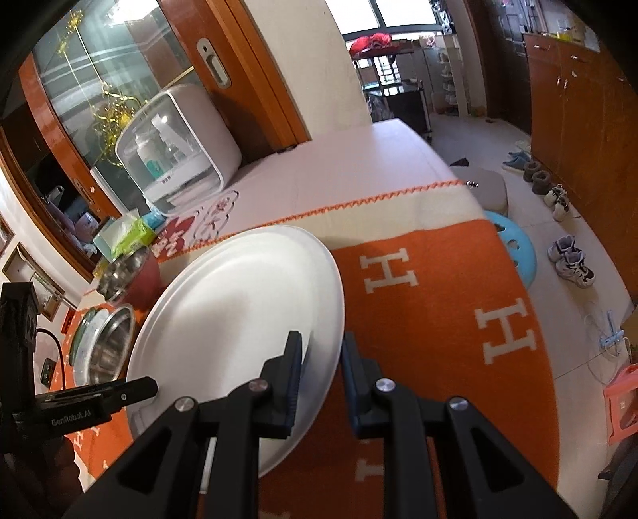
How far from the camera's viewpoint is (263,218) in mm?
353

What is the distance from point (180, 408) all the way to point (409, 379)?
0.464ft

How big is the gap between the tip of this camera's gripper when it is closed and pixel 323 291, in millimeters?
28

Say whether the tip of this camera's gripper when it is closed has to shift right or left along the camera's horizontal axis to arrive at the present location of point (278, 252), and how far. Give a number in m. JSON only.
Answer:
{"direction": "left", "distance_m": 0.032}

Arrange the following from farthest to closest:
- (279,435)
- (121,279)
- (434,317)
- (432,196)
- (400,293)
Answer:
(121,279)
(432,196)
(400,293)
(434,317)
(279,435)

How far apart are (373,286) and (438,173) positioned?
0.640 feet

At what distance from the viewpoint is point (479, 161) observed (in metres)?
1.41

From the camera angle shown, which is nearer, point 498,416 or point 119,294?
point 498,416

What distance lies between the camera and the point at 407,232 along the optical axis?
0.23 metres

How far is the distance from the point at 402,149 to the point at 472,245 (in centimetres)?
23.8

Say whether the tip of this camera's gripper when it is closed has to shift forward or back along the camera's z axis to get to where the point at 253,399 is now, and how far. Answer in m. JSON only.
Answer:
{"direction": "back", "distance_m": 0.059}

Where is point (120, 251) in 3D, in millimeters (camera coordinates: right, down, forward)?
(-496, -59, 454)

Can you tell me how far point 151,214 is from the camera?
55.7cm

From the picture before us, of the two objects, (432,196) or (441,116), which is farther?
(441,116)

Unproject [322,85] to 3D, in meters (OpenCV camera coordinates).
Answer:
(0.005, -0.425, 0.427)

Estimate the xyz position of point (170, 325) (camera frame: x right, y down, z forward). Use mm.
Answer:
(-150, 50, 207)

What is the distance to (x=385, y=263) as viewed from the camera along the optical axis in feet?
0.72

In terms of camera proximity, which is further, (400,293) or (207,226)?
(207,226)

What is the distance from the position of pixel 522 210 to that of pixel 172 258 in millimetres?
1621

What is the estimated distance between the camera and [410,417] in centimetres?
6.0

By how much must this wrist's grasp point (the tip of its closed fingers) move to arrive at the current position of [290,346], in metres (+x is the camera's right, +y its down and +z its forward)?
(-0.014, -0.006, -0.028)

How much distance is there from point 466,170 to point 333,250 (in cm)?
84.4

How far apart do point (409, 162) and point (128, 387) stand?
423 millimetres

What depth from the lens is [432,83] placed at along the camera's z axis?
6.390 feet

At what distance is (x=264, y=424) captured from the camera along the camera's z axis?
0.210ft

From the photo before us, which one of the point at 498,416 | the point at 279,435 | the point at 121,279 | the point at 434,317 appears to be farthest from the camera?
the point at 121,279

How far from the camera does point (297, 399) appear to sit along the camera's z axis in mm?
99
